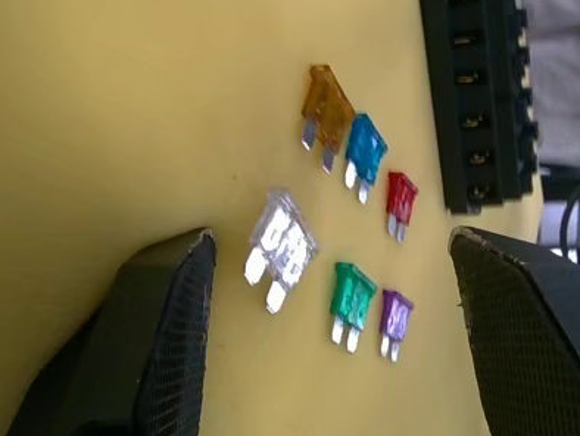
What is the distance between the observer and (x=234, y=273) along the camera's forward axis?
0.105m

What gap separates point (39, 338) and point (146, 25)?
0.153 feet

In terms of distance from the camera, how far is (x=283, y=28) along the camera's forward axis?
12.3 cm

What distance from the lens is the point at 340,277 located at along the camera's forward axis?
0.147m

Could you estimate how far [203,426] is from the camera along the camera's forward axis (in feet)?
0.310

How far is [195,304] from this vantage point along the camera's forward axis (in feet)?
0.250

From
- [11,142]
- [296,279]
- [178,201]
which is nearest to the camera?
[11,142]

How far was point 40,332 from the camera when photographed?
0.231ft

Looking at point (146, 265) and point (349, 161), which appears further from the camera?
point (349, 161)

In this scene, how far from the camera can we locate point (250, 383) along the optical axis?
0.108 metres

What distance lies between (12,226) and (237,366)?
50mm

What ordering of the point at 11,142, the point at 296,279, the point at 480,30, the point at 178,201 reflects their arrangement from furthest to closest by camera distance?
the point at 480,30 > the point at 296,279 > the point at 178,201 > the point at 11,142

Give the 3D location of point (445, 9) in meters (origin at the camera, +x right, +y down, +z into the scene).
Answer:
(0.059, -0.079, 0.218)

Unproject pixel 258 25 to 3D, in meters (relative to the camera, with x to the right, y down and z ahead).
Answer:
(-0.006, -0.038, 0.114)

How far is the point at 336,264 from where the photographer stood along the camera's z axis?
0.147m

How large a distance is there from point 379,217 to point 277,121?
0.067 m

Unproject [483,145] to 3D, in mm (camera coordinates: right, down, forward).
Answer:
(79, -30, 238)

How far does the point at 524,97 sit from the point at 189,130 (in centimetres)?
18.3

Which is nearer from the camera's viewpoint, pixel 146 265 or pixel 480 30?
pixel 146 265

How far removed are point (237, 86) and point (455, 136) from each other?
152 millimetres

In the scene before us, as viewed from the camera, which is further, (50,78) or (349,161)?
(349,161)

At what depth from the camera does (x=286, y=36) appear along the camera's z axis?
124 millimetres

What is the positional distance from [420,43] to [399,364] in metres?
0.121
